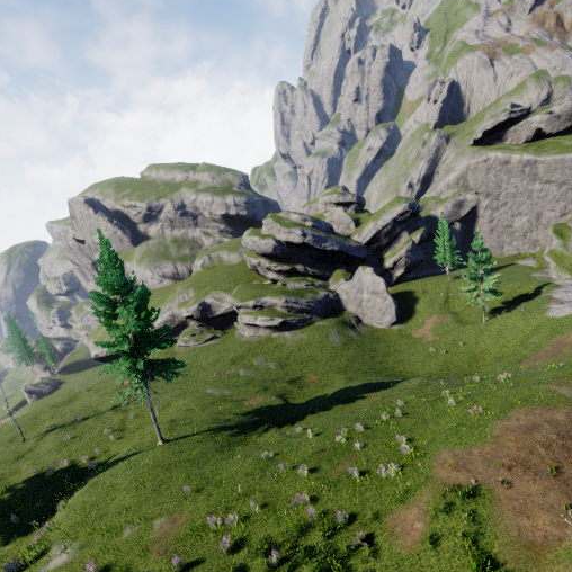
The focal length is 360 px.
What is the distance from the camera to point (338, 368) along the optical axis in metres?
39.0

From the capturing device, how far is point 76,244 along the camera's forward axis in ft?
266

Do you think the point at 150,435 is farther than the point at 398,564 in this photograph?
Yes

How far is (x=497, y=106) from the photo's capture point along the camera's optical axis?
2862 inches

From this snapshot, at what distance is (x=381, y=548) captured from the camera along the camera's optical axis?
12.6 m

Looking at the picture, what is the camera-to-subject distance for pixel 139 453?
25.4 metres

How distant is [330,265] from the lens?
57.2 metres

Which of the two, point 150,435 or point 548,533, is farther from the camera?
point 150,435

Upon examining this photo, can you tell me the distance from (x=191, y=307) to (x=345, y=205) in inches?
1272

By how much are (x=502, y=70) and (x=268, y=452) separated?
9059 centimetres

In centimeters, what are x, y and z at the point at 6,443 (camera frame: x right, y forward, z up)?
(-2624, 3431, -1486)

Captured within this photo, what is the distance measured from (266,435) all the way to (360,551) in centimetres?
1408

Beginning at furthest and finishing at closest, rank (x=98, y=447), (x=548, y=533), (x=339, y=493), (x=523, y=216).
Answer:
(x=523, y=216) > (x=98, y=447) > (x=339, y=493) > (x=548, y=533)

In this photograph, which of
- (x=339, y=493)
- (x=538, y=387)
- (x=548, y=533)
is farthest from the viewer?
(x=538, y=387)

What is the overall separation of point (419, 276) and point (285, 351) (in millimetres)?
29933

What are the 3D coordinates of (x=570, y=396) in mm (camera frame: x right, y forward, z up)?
(14664, 17482, -5724)

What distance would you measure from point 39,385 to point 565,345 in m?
79.8

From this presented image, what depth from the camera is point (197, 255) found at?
238 ft

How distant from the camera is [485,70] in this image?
78.7 meters

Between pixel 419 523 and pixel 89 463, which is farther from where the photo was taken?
pixel 89 463

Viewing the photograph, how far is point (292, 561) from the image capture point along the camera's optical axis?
13382mm

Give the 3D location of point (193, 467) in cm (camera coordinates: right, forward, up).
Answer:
(-574, 2194, -1132)

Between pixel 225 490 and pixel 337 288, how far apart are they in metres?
38.2
